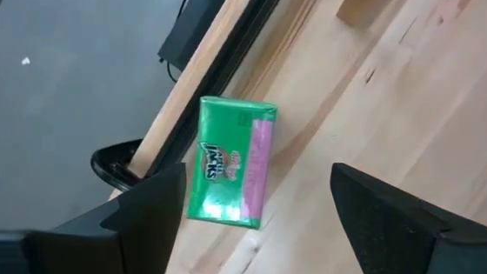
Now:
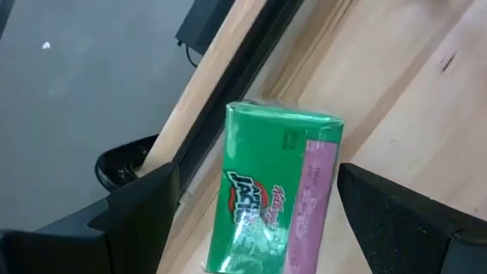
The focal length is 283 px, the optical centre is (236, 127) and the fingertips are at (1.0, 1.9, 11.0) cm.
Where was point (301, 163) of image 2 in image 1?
[249, 135]
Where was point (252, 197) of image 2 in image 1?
[218, 160]
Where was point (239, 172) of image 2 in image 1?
[209, 142]
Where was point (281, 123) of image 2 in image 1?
[237, 109]
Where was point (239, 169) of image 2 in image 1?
[209, 140]
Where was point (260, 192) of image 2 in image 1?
[223, 156]
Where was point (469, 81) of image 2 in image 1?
[385, 90]
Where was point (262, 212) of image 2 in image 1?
[224, 170]
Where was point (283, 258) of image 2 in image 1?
[239, 203]
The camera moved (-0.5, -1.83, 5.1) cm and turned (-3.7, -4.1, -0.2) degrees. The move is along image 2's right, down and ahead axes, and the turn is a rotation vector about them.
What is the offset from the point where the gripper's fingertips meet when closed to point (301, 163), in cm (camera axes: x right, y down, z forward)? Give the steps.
In image 1: (249, 135)
Lens distortion: small
Corrected for the turn = (249, 135) rotated by (3.7, 4.1, 0.2) degrees = (269, 117)
Shift in y = 117 - 163 = -46 px
Pixels from centre = 117 - 127 = -10 px
Depth = (focal length * move down - pixels from centre * move ahead) / shift = (283 * (-1.83) - (-10) * 5.1) / (-46) = (-517.89 - (-51)) / (-46) = -466.89 / (-46) = 10.1 cm
Right of the camera = (x - centre x) * depth / focal length = (301 - 236) * 10.1 / 283 = 2.3 cm
Down from the camera = (y - centre y) * depth / focal length = (163 - 127) * 10.1 / 283 = 1.3 cm
Offset = (right, down, depth) - fingertips = (2.3, 1.3, 10.1) - (1.0, 1.9, 11.0) = (1.3, -0.6, -0.9) cm
Is that point where the fingertips would close? yes
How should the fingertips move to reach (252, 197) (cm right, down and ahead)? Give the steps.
In image 1: (218, 160)
Lens distortion: small
Corrected for the turn = (218, 160) rotated by (3.7, 4.1, 0.2) degrees = (238, 142)
Shift in y = 142 - 197 = -55 px
Pixels from centre = 142 - 127 = 15 px
Depth = (focal length * move down - pixels from centre * move ahead) / shift = (283 * (-1.83) - 15 * 5.1) / (-55) = (-517.89 - 76.5) / (-55) = -594.39 / (-55) = 10.8 cm
Right of the camera = (x - centre x) * depth / focal length = (252 - 236) * 10.8 / 283 = 0.6 cm
Down from the camera = (y - centre y) * depth / focal length = (197 - 127) * 10.8 / 283 = 2.7 cm
Offset = (right, down, depth) - fingertips = (0.6, 2.7, 10.8) - (1.0, 1.9, 11.0) = (-0.4, 0.8, -0.2) cm
Is that point where the fingertips would close? yes
